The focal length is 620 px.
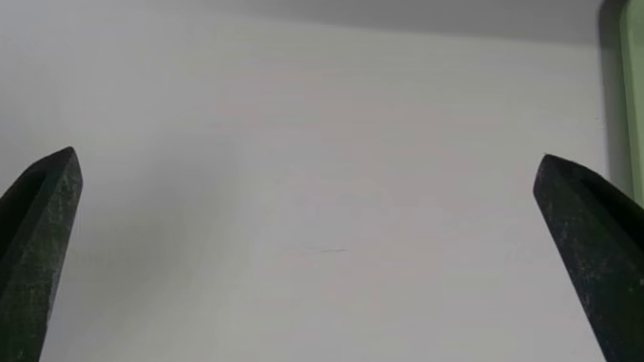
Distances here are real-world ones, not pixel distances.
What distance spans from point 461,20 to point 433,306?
0.535ft

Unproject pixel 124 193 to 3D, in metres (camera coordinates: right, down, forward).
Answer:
(-0.102, 0.006, 0.308)

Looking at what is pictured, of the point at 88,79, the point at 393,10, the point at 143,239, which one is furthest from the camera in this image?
the point at 393,10

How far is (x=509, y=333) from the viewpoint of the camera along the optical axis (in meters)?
0.302

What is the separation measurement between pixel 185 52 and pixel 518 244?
0.666 feet

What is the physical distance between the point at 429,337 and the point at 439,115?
0.384ft

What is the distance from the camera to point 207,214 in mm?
308

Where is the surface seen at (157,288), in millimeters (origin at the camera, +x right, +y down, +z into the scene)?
(-81, 53, 294)

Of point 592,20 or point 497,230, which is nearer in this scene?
point 497,230

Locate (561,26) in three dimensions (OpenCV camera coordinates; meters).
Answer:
(0.134, -0.087, 0.361)

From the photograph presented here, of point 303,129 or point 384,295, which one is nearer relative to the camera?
point 384,295

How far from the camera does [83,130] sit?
31.7 centimetres

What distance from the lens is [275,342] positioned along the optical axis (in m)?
0.291

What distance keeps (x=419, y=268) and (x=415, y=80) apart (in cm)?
10.4

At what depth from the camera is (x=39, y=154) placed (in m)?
0.311

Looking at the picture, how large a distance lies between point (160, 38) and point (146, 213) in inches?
4.03

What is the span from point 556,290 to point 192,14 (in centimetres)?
24.2

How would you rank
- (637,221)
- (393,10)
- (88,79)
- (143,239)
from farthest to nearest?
(393,10)
(88,79)
(143,239)
(637,221)

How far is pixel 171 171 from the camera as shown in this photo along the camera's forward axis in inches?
12.36

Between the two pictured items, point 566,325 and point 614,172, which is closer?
point 566,325

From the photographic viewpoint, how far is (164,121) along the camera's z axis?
32.3 cm

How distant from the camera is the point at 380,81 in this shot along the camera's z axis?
0.341 meters

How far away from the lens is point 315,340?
0.960 ft
